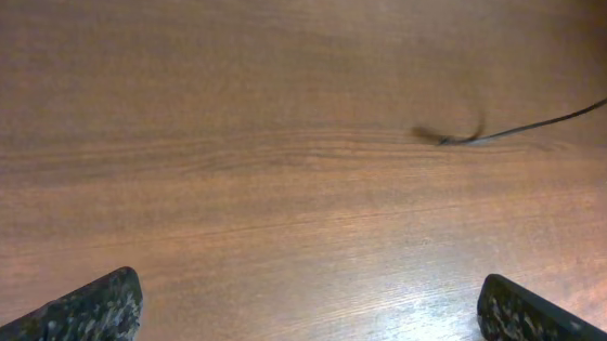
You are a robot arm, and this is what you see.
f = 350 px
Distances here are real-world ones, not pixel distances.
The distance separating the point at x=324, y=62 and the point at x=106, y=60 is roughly 237 millimeters.
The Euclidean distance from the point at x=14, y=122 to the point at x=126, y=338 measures 309 millimeters.
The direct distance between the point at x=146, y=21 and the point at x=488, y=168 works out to 476 millimeters.
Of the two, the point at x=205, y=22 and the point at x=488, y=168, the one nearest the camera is the point at x=205, y=22.
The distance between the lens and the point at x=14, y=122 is 307 millimeters.
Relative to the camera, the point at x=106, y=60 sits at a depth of 345 millimeters.
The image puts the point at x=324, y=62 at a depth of 436 millimeters.
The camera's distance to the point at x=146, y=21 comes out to 367 millimeters.
